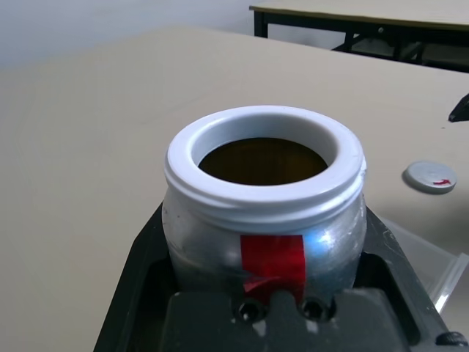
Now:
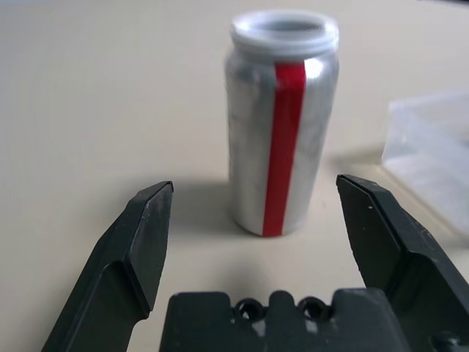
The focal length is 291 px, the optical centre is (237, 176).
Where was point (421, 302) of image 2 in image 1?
on the gripper
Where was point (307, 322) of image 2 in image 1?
on the gripper
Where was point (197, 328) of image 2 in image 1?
on the gripper
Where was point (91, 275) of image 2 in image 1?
on the gripper
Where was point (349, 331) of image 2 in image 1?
on the gripper
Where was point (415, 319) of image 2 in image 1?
on the gripper
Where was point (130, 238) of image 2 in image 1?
on the gripper
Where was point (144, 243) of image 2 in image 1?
on the gripper
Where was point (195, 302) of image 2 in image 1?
on the gripper
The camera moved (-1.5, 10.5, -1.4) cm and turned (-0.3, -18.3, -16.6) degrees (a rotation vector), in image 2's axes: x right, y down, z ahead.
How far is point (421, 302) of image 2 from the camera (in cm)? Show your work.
In image 1: it moves with the camera, so can't triangulate
Depth: about 7.6 cm
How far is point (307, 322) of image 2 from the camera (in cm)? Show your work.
In image 1: it moves with the camera, so can't triangulate
Depth: about 5.8 cm
